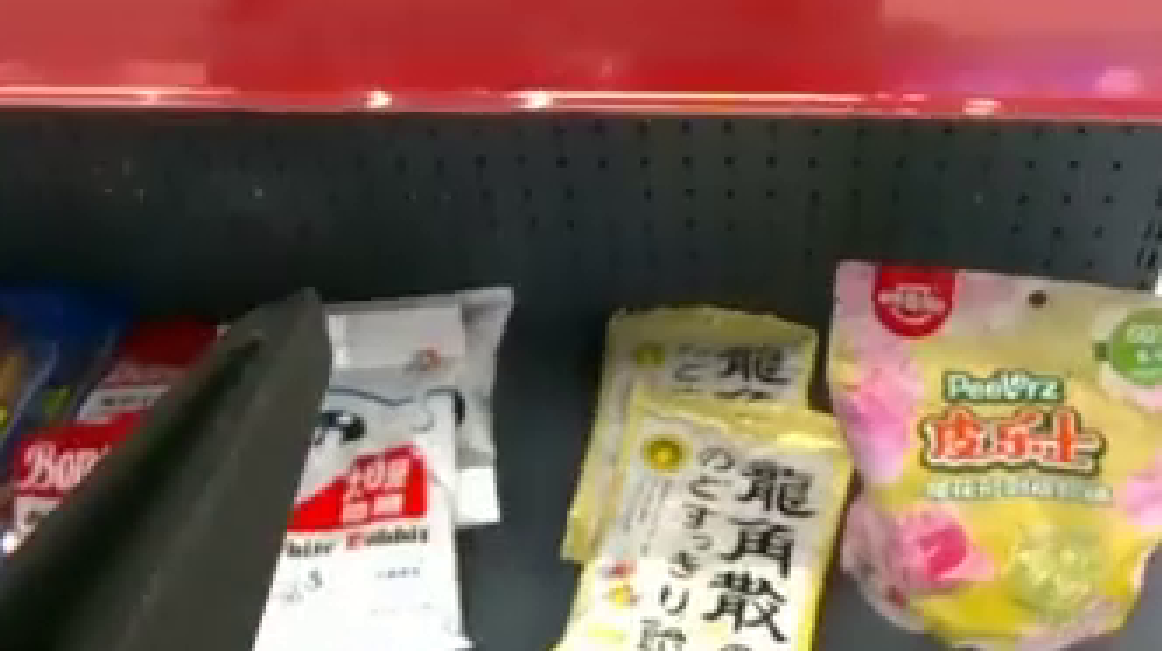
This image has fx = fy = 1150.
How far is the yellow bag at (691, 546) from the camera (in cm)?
60.3
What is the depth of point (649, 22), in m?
0.256
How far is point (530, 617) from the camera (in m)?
0.606
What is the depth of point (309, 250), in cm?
73.9
